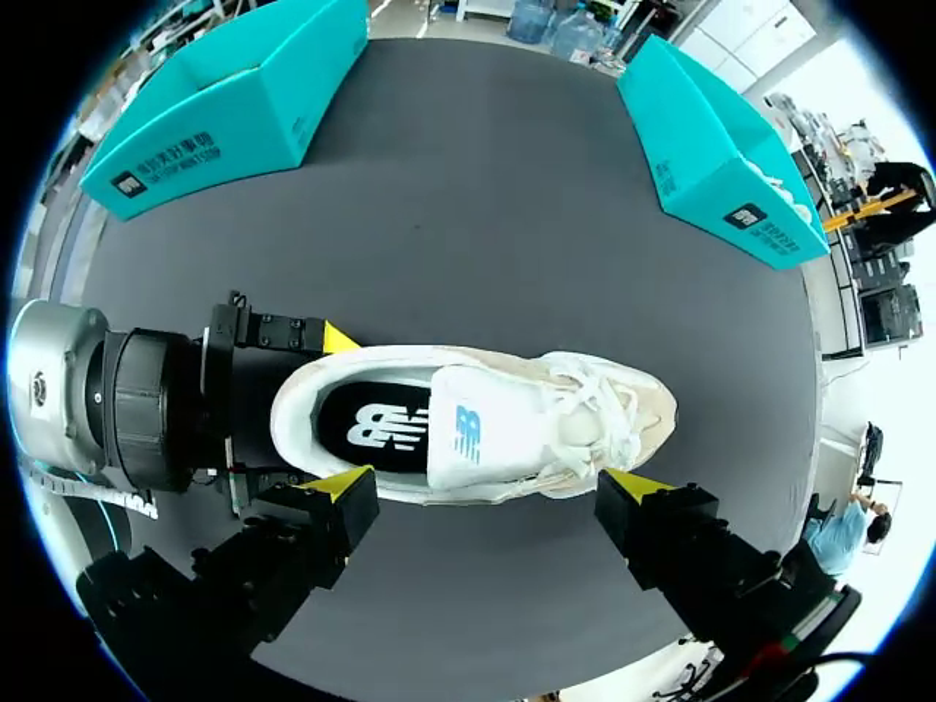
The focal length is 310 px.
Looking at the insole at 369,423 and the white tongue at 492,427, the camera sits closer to the white tongue.
